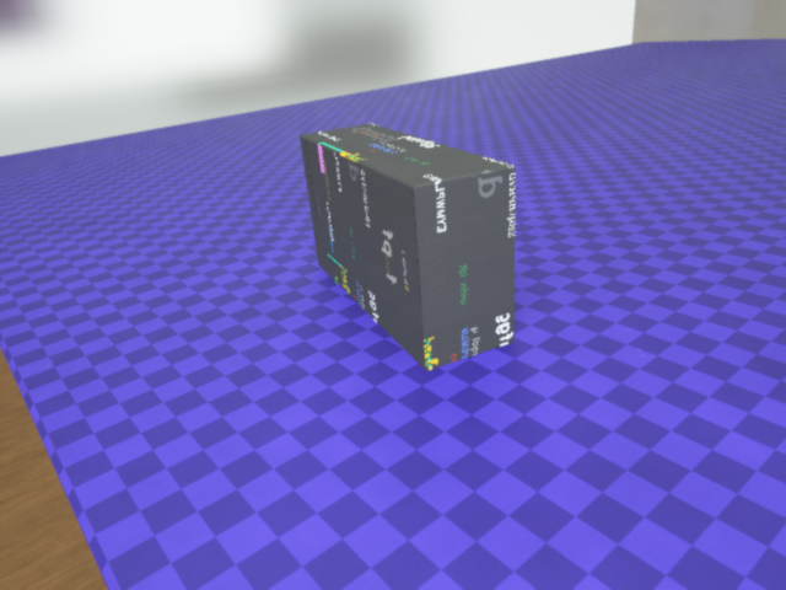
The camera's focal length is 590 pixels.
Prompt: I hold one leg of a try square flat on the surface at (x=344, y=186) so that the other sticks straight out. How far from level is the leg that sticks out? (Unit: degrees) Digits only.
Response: 0

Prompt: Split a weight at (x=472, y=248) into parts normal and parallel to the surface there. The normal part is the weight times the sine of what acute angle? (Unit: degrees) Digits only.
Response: 0

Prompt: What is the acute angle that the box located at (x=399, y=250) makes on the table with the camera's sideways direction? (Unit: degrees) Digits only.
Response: 65

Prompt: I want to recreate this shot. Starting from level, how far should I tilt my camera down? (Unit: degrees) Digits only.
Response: 25

